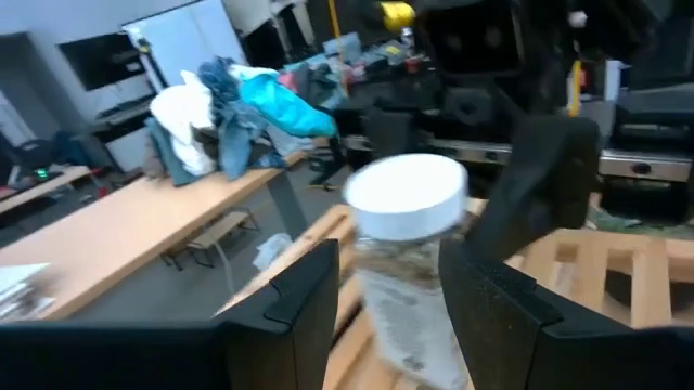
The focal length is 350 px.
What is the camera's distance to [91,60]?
2415 mm

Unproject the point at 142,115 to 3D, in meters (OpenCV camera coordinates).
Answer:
(-1.614, -0.647, 2.704)

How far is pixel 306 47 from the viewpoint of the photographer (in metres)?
3.62

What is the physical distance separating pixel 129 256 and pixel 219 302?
3.968ft

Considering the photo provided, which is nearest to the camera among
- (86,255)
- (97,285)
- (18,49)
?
(97,285)

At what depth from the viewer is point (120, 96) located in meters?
2.72

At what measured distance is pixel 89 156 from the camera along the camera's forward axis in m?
2.78

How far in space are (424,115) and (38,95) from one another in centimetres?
470.8

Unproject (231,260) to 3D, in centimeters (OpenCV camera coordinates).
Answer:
(-79.1, 41.3, 233.1)

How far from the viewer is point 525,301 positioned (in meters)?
0.07

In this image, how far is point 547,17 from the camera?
146mm

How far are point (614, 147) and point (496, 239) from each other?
0.07m

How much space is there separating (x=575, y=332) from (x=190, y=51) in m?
4.02

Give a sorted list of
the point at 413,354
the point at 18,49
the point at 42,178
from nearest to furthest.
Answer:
1. the point at 413,354
2. the point at 42,178
3. the point at 18,49

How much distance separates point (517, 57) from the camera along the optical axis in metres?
0.15

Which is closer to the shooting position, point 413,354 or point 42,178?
point 413,354

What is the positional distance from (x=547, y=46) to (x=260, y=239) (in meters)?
2.44

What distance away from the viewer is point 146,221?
103.6 centimetres

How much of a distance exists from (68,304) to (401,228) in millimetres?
901

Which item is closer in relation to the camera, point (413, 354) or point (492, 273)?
point (492, 273)

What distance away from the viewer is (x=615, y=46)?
0.692 ft

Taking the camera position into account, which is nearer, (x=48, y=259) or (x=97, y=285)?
(x=97, y=285)

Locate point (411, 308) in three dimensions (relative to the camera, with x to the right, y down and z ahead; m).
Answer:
(0.026, 0.048, 0.152)
